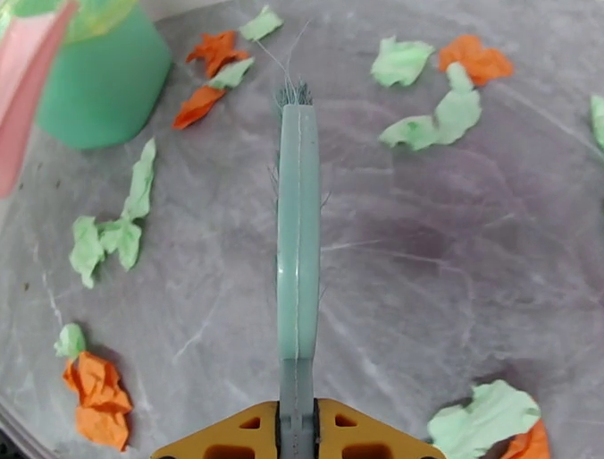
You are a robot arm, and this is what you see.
1. whether the spot at pixel x=99, y=174 is farther from the viewer than the spot at pixel x=196, y=312
Answer yes or no.
yes
2. How far off is the spot at pixel x=337, y=277 from whoever took this picture?
307mm
3. From the camera's point of view, is the spot at pixel x=473, y=366 or the spot at pixel x=419, y=199 farther away?
the spot at pixel x=419, y=199
4. Tell me how far into the scene the spot at pixel x=383, y=302 sits, measured from the camera.
289mm
5. Looking at this photo, what's the depth of the spot at pixel x=523, y=293?
254mm
6. Please determine how far apart the spot at pixel x=473, y=366 and the spot at pixel x=419, y=199 are.
146mm
7. How far does the spot at pixel x=337, y=277 sit from the spot at pixel x=523, y=293?
155mm
